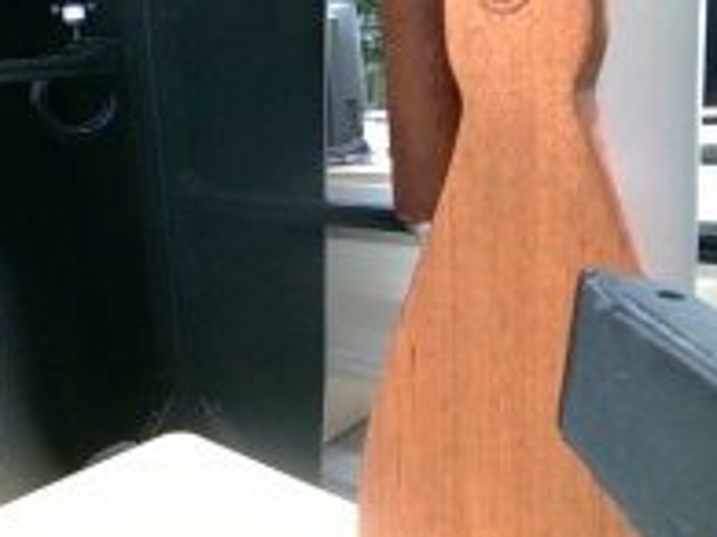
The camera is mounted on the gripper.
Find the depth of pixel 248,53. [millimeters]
1396 mm, roughly.
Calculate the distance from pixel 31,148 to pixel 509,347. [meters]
1.472 m or so.
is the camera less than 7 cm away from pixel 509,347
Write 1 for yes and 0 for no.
0
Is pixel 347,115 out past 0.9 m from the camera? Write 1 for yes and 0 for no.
1
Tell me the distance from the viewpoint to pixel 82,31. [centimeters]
146.1 cm or so.
